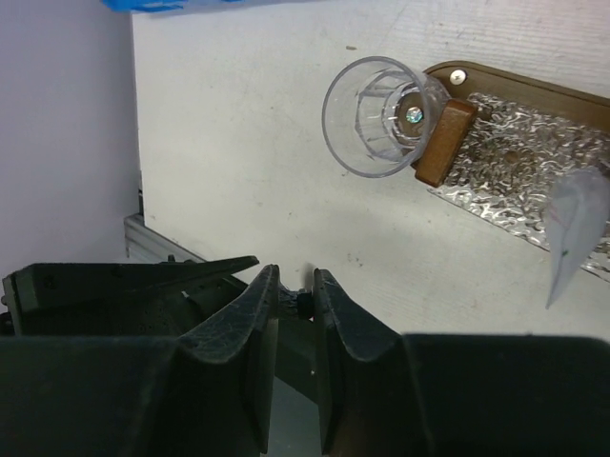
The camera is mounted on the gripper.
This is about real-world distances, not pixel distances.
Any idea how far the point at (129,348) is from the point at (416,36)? 37.8 centimeters.
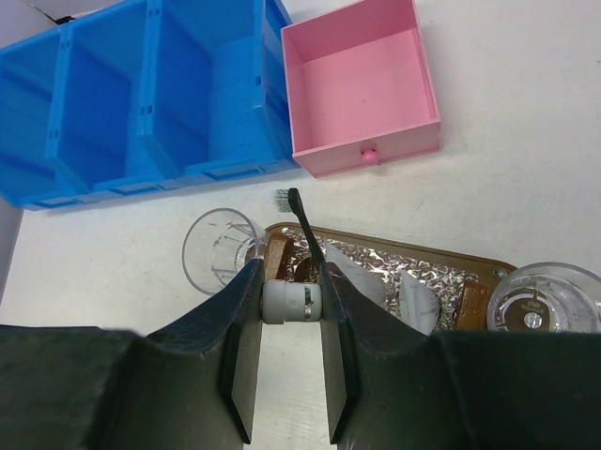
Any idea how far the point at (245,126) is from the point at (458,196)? 28.8 centimeters.
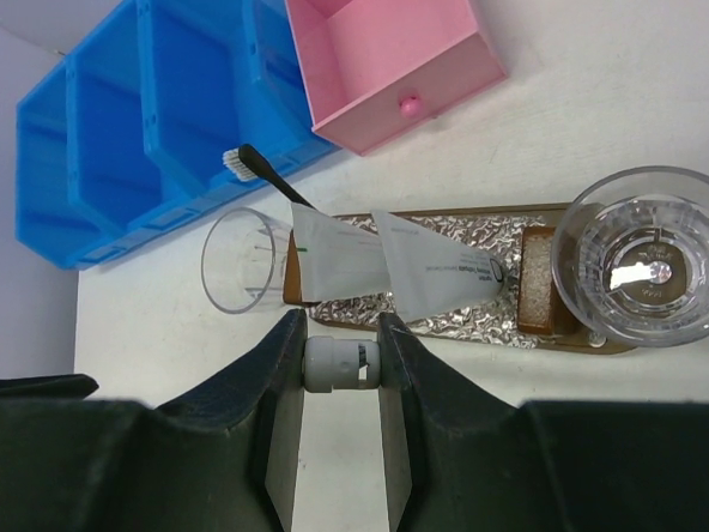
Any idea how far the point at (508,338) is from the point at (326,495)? 26.2 centimeters.
